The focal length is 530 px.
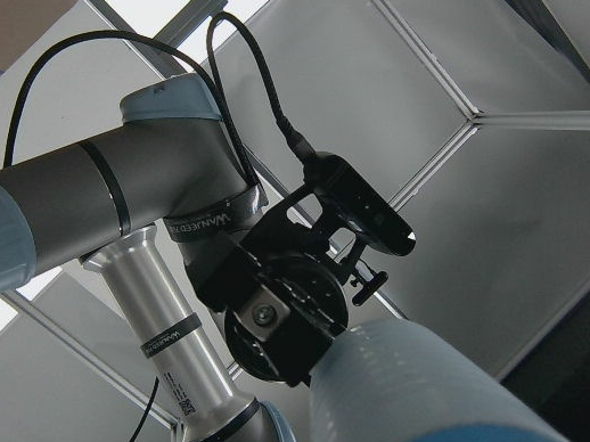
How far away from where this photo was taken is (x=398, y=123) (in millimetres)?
2757

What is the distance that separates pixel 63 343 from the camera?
1306 millimetres

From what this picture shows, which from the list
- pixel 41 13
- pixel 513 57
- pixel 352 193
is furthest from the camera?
pixel 513 57

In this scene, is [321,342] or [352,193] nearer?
[321,342]

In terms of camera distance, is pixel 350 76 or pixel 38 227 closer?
pixel 38 227

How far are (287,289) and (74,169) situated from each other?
0.189 metres

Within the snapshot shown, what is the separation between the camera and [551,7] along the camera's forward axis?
9.326ft

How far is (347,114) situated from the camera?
269.8cm

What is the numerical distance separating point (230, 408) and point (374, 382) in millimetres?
561

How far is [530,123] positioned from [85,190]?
3.727ft

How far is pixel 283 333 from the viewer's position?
21.2 centimetres

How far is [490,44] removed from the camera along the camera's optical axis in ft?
9.571

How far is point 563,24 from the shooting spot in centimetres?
288.4

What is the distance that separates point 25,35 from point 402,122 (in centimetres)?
201.8

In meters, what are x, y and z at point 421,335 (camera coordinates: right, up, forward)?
(0.046, -0.041, 0.194)

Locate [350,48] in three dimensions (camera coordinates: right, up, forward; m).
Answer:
(0.276, 0.866, 2.649)

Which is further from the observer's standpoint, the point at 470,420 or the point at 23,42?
the point at 23,42

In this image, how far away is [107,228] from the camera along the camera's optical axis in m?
0.358

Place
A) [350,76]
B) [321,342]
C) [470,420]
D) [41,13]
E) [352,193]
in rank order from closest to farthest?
1. [470,420]
2. [321,342]
3. [352,193]
4. [41,13]
5. [350,76]

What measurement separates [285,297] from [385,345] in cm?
5.1

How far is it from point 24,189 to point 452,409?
289 mm

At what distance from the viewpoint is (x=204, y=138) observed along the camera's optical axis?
0.394 metres

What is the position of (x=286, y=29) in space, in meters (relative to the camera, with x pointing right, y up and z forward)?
(-0.042, 0.938, 2.570)
